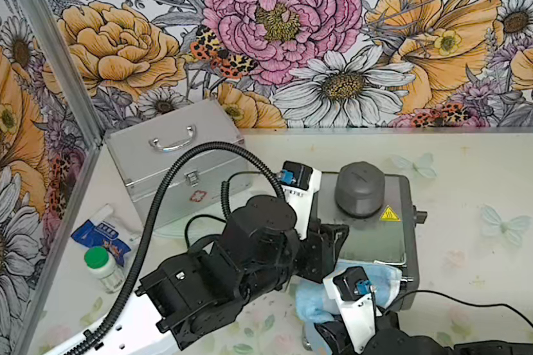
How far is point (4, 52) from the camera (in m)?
0.909
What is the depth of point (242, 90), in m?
1.181
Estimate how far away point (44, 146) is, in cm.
105.0
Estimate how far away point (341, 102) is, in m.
1.218
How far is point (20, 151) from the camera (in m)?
0.963
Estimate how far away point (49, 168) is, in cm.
106.9
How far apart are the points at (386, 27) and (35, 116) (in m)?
0.759
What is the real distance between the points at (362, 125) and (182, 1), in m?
0.535
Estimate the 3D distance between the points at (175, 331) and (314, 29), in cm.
76.1
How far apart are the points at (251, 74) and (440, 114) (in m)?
0.490
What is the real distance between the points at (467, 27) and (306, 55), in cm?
35.4
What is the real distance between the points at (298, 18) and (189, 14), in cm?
22.6
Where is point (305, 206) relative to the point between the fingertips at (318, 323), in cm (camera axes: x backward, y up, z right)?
5.3, 16.1, -1.8
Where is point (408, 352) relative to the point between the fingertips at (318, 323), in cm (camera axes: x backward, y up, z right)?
20.3, 3.5, 8.0
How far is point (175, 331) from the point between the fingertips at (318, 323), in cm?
24.0
